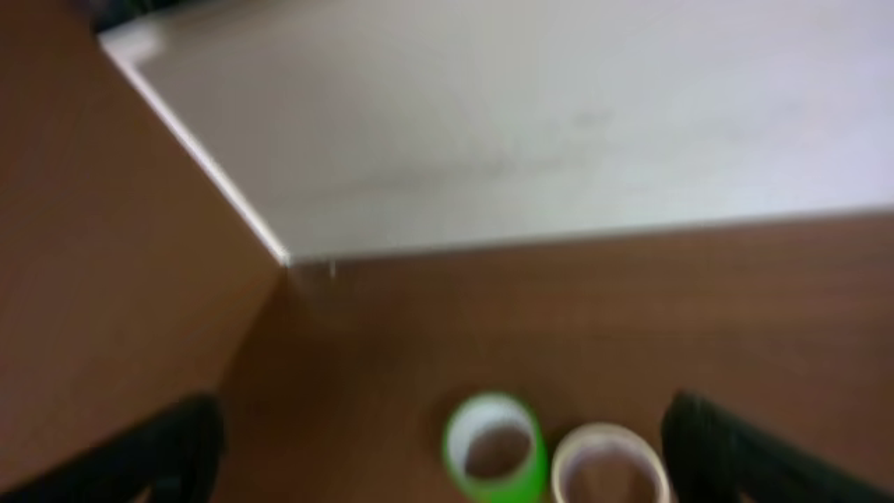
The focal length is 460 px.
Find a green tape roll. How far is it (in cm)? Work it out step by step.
Location: (489, 412)
Opposite edges: (443, 447), (545, 447)
Apparent size = 545 - 443 = 102 px
Real size ~ 9.1 cm
Depth = focal length * real size / apparent size = 460 * 9.1 / 102 = 41.0 cm
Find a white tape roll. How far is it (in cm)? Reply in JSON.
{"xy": [601, 439], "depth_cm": 40.5}
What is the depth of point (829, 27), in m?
0.396
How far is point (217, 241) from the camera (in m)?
0.677
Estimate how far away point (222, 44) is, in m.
0.534
